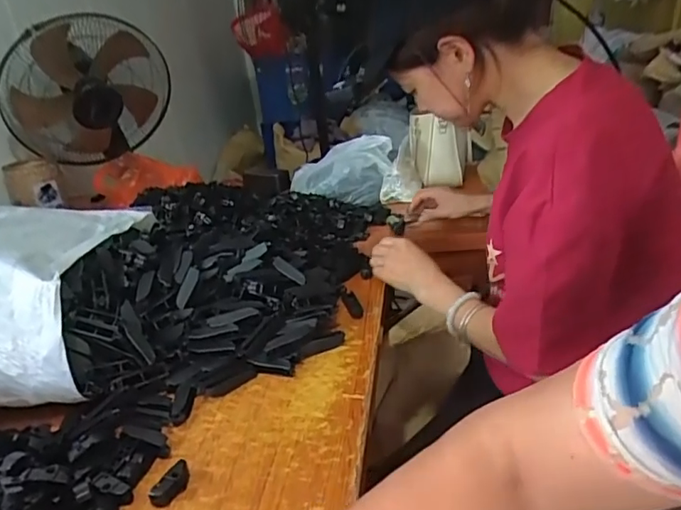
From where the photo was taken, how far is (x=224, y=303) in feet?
2.407

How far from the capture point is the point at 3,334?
1.981 feet

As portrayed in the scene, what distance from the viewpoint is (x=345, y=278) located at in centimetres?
88.8

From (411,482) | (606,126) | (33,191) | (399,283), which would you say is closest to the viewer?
(411,482)

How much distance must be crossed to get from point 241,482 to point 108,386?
8.91 inches

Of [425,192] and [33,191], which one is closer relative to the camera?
[425,192]

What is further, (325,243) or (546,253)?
(325,243)

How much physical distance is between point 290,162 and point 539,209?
89.33 inches

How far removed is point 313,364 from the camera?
0.697 metres

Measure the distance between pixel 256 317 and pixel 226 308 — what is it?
0.042m

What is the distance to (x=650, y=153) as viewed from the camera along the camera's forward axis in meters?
0.573

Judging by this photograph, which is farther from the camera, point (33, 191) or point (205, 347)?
point (33, 191)

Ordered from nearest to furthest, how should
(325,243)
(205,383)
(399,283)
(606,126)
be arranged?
(606,126) < (205,383) < (399,283) < (325,243)

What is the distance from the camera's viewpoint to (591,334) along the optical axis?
616 mm

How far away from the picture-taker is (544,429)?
0.316 metres

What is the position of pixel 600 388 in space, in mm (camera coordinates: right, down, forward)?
(133, 68, 284)

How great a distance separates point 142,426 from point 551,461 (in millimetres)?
453

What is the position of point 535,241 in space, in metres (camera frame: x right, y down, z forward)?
(0.198, -0.013, 0.561)

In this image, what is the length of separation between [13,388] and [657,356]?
0.637 metres

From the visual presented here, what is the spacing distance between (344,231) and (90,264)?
47.2cm

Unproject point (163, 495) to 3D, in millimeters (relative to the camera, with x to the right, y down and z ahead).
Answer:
(-166, 225, 516)

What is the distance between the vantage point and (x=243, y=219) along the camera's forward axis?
3.812 ft

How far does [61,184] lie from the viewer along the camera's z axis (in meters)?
1.576
